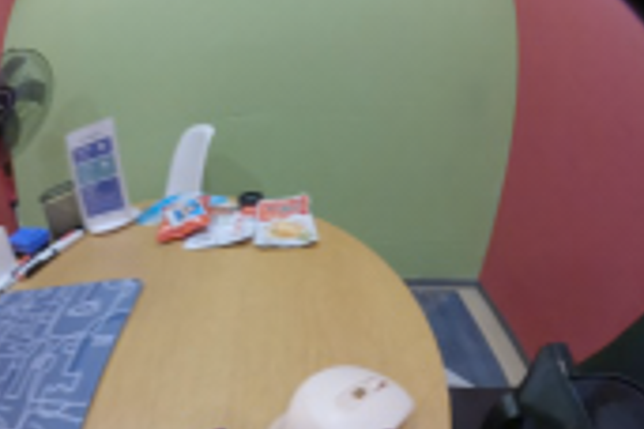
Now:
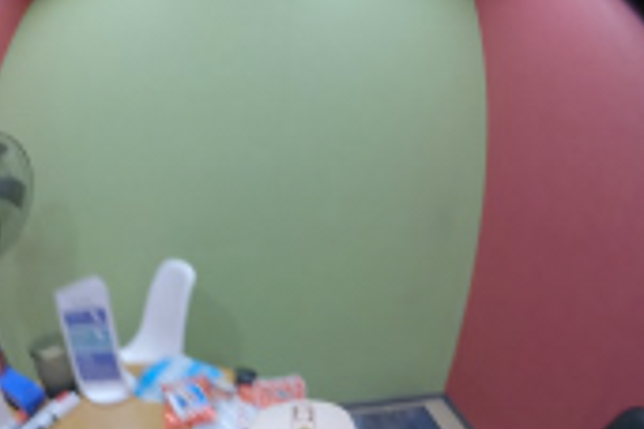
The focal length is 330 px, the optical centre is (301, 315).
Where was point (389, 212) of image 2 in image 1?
[420, 85]
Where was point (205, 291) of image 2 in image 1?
[227, 156]
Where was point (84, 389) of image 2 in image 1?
[89, 224]
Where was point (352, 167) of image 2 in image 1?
[378, 40]
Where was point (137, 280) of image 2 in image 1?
[162, 153]
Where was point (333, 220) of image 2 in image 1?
[361, 87]
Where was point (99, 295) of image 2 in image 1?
[106, 127]
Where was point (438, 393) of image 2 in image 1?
[472, 281]
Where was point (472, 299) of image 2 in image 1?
[509, 184]
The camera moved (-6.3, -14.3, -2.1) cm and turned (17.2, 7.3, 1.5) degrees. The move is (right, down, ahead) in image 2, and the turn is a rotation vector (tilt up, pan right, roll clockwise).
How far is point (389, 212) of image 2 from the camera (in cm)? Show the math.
Same point in image 1: (420, 85)
Lens distortion: too large to triangulate
Estimated depth ≈ 127.0 cm
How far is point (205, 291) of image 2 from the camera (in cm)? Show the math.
Same point in image 1: (227, 156)
Lens distortion: too large to triangulate
Estimated depth ≈ 126.9 cm
